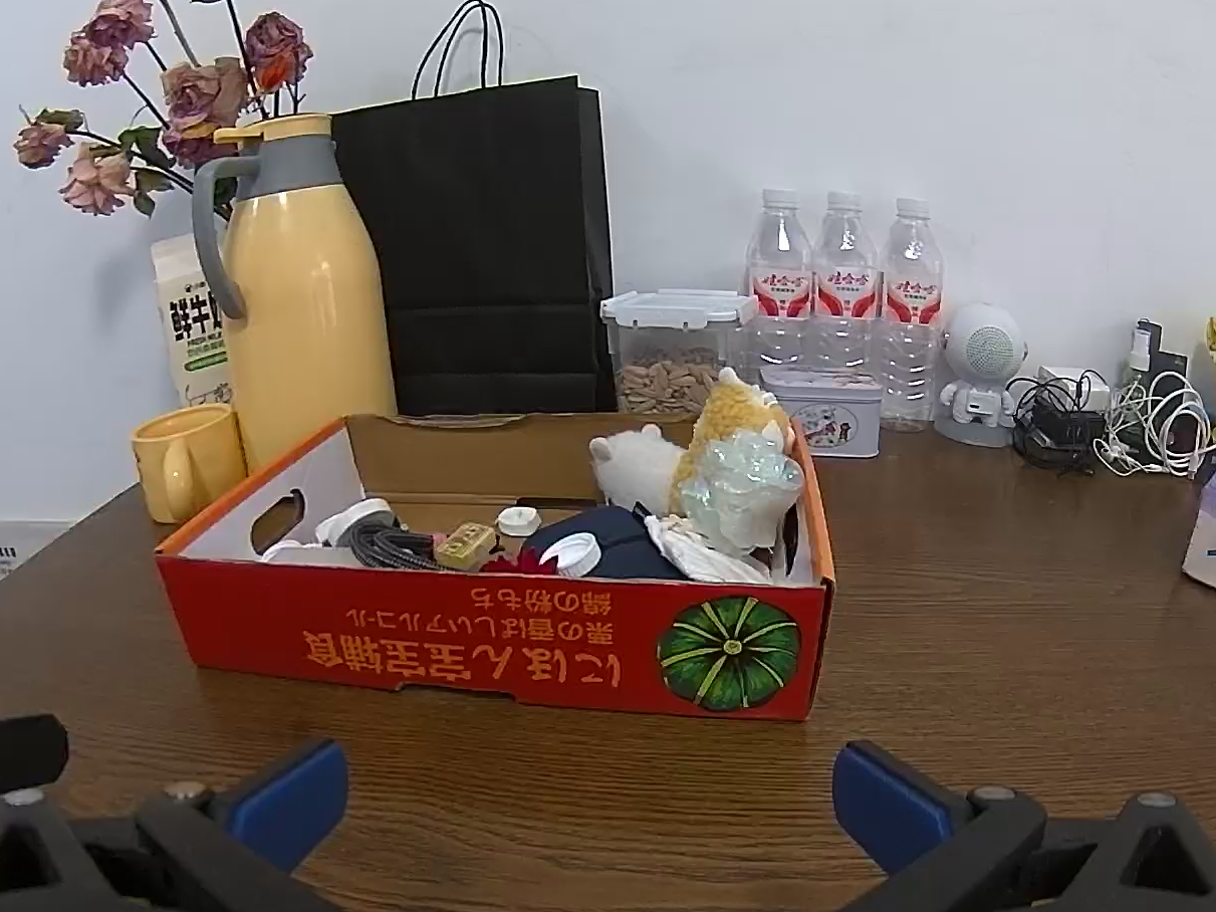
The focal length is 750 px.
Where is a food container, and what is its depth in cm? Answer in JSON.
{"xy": [672, 339], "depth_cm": 60.0}
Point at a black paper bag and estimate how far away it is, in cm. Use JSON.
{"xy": [482, 194], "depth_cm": 59.0}
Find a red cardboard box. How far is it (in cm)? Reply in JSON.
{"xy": [604, 643], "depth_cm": 31.4}
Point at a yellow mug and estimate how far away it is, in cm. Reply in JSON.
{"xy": [187, 453], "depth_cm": 52.1}
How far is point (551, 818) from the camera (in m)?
0.281
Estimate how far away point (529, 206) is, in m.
0.585
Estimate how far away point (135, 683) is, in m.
0.363
